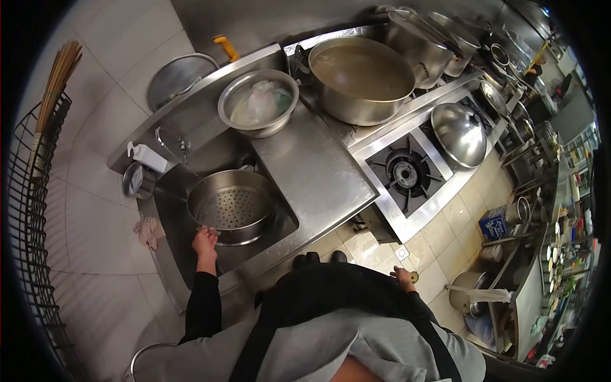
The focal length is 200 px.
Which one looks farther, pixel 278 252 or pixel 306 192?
pixel 306 192

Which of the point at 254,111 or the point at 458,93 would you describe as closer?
the point at 254,111

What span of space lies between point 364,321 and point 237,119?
2.298 feet

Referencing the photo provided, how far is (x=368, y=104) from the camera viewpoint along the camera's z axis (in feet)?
2.11

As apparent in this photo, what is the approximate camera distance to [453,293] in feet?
3.78

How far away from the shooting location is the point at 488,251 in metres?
1.20

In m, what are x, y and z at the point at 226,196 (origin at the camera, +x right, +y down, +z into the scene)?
(-0.430, 0.017, 0.989)

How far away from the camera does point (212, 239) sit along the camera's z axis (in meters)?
0.61

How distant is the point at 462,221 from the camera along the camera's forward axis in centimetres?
140.5

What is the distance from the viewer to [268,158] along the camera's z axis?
0.72 metres

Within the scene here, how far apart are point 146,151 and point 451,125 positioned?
4.612ft

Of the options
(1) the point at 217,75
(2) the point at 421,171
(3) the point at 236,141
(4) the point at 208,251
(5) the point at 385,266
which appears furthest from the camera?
(5) the point at 385,266

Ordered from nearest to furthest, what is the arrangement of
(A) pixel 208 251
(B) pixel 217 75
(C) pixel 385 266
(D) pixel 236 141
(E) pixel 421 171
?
(A) pixel 208 251 → (B) pixel 217 75 → (E) pixel 421 171 → (D) pixel 236 141 → (C) pixel 385 266

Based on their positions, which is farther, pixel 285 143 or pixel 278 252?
pixel 285 143

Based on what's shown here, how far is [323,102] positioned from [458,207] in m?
1.62

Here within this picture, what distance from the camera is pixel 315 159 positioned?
0.73 meters

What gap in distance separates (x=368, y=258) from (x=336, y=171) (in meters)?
0.99

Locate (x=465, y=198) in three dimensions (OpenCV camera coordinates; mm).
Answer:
(1559, 46, 1470)

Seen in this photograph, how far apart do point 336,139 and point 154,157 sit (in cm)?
77.3

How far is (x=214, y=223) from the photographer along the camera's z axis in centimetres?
83.8

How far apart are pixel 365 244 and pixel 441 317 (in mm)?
1041

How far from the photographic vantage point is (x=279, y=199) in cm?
98.2

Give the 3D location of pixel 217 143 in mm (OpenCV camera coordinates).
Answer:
(-493, -277, 984)
